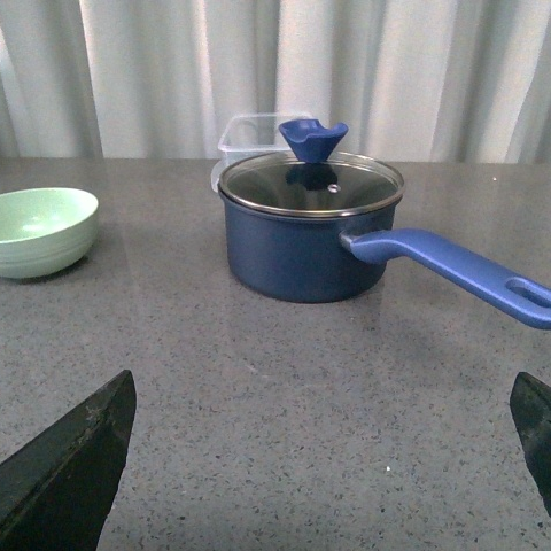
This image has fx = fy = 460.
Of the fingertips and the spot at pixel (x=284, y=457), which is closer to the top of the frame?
The fingertips.
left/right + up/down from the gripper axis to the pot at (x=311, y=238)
1.8 centimeters right, 8.2 centimeters down.
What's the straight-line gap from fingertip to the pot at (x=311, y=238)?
Approximately 26.8 centimeters.
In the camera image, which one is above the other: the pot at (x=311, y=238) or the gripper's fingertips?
The pot at (x=311, y=238).
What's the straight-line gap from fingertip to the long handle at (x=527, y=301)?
Approximately 17.9 centimeters.
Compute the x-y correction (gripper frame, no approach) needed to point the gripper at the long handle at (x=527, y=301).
12.0 centimeters right, 5.6 centimeters down.
